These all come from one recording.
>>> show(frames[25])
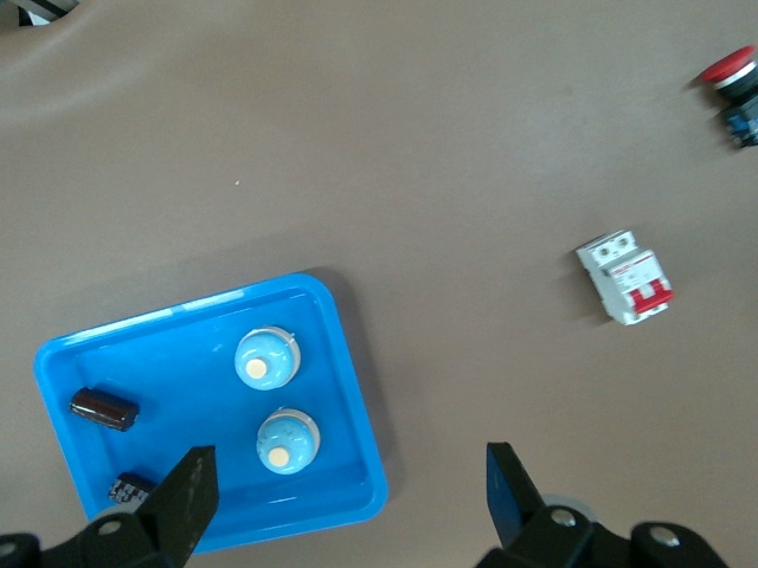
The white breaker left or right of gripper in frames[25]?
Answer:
Right
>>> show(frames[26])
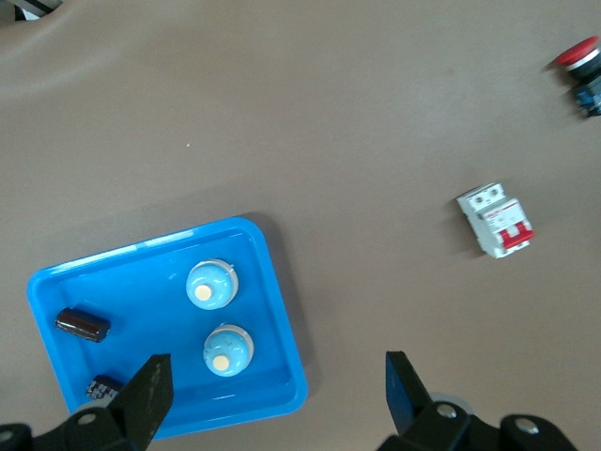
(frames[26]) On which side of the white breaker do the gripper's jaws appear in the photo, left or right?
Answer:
Left
